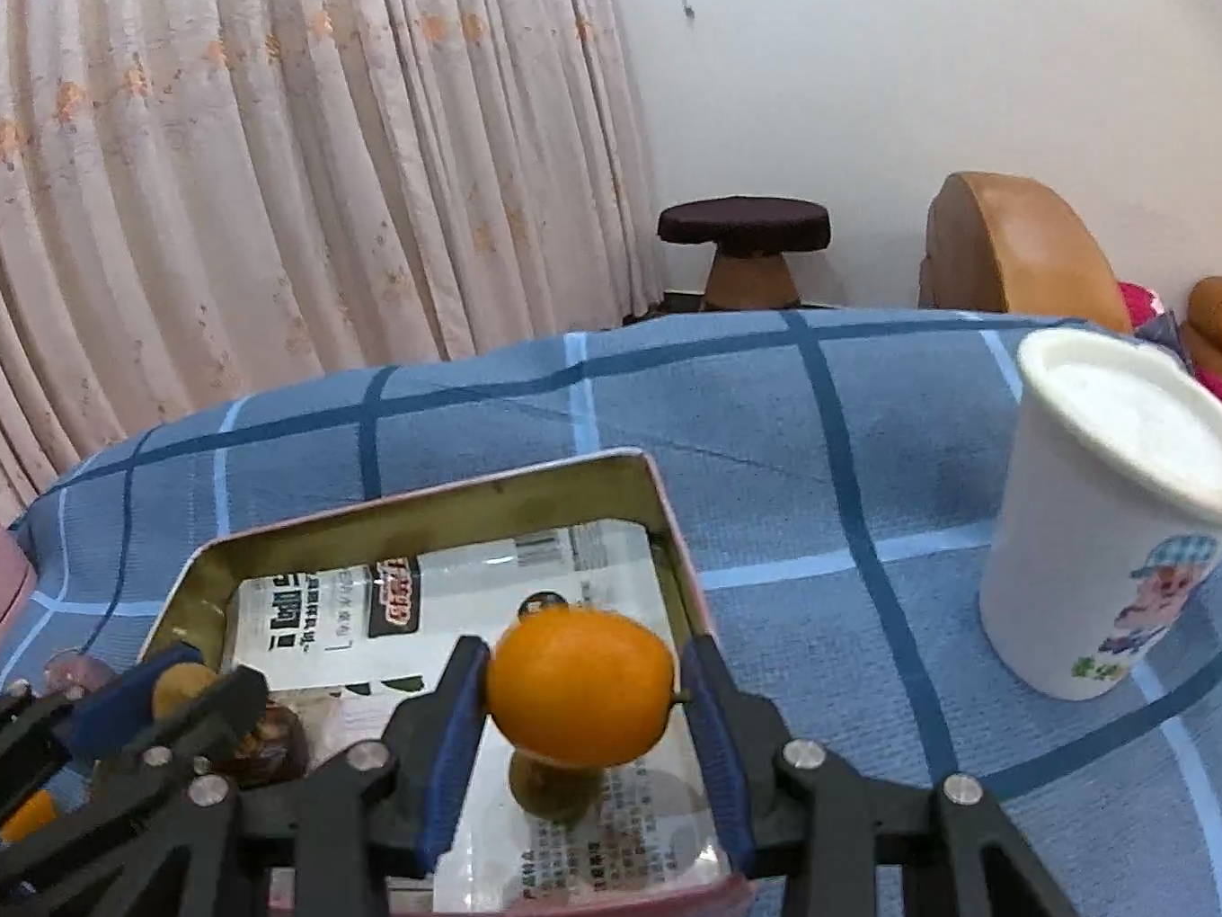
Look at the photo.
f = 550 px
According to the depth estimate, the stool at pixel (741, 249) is 1667 mm from the camera.
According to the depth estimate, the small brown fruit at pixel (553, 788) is 141 mm from the camera.
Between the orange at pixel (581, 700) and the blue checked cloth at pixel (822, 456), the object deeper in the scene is the blue checked cloth.
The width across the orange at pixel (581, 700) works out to 38 mm.
